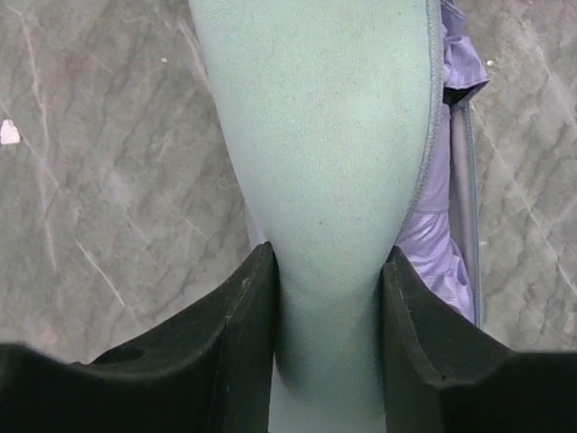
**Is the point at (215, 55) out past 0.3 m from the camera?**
No

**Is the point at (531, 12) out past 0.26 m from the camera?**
No

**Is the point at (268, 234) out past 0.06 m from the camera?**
Yes

